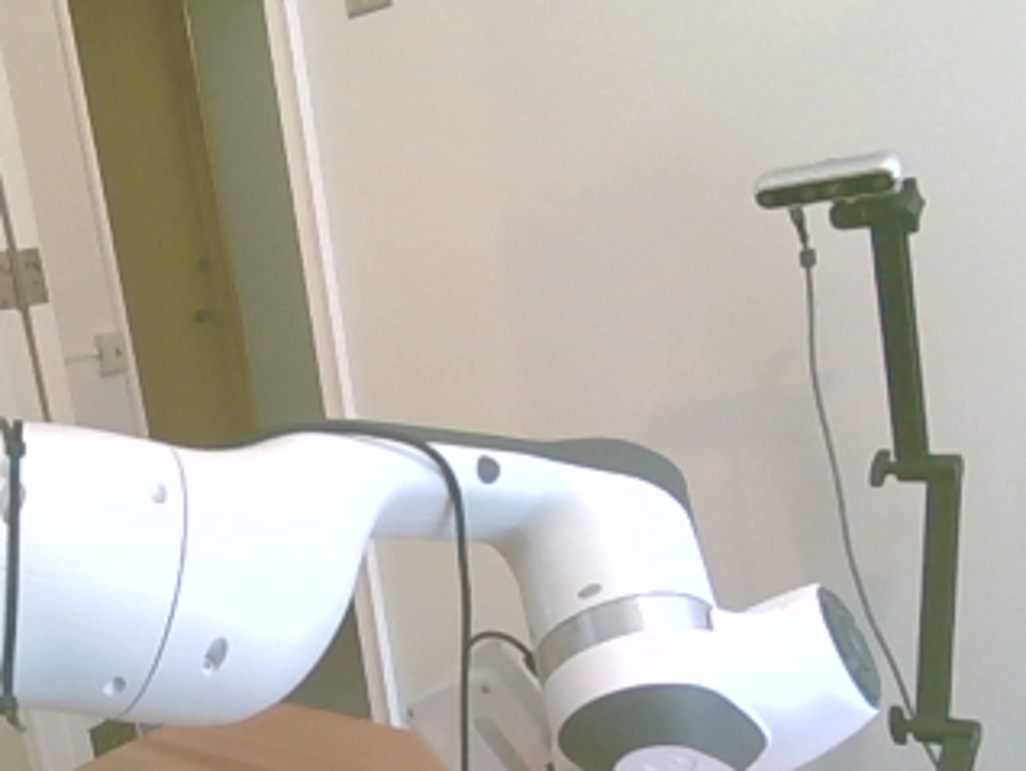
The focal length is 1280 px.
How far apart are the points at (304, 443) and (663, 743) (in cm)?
21.1
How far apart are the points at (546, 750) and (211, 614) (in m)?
0.33
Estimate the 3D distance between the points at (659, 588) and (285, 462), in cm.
19.9
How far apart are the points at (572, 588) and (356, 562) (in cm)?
14.9
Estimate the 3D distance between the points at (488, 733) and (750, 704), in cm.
19.0
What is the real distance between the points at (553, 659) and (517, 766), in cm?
15.8
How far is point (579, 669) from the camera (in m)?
0.59
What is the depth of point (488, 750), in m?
0.75
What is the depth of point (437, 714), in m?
0.76
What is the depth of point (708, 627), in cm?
60.2
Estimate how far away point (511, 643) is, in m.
0.74
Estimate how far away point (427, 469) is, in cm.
57.9
